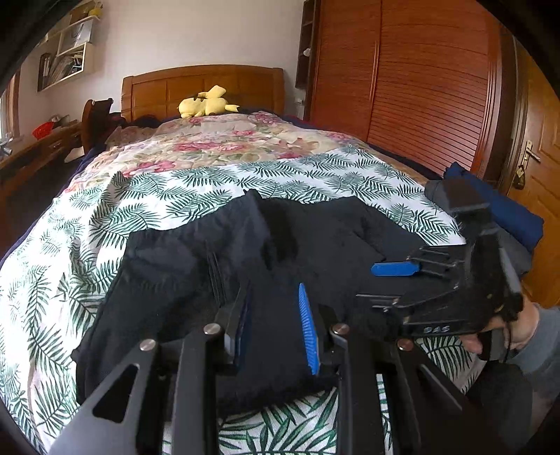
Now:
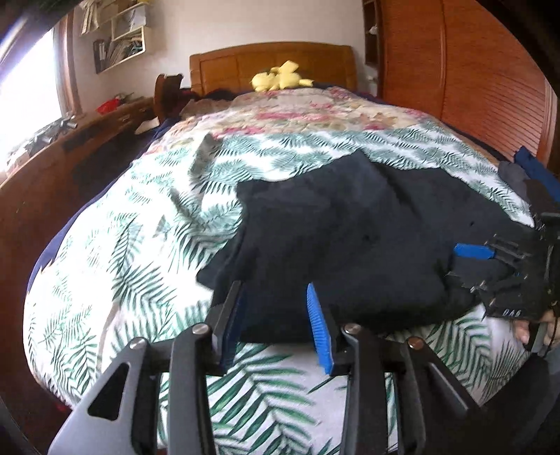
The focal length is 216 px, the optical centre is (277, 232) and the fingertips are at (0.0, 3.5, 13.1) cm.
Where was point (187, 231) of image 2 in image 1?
[77, 295]
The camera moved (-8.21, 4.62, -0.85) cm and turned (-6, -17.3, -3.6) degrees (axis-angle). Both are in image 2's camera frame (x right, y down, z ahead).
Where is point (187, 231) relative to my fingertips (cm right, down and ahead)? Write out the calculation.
Same point in image 1: (77, 295)
Lens distortion: too large to triangulate
Estimated depth ≈ 26.7 cm
Right of the camera ≈ -11.9 cm
Down from the camera ≈ -0.2 cm
From the fingertips = (right, down, depth) − fingertips = (-11.9, -0.2, 26.7) − (0.0, 3.5, 13.1) = (-11.9, -3.7, 13.6) cm
Between the fingers? no
